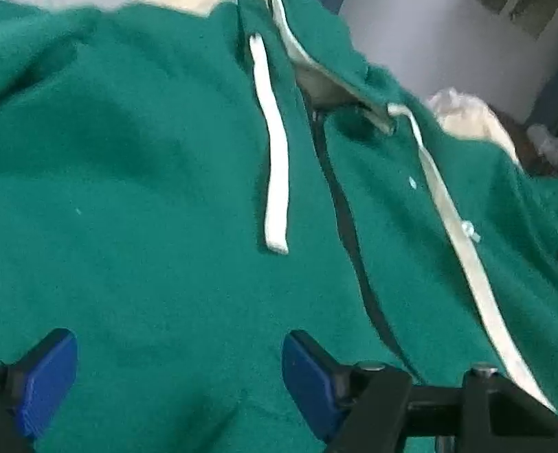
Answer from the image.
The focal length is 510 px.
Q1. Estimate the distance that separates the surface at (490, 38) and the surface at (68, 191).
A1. Just about 240.7 cm.

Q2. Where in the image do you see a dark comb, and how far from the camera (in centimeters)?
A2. I don't see a dark comb.

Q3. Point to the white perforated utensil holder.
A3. I can't find the white perforated utensil holder in this picture.

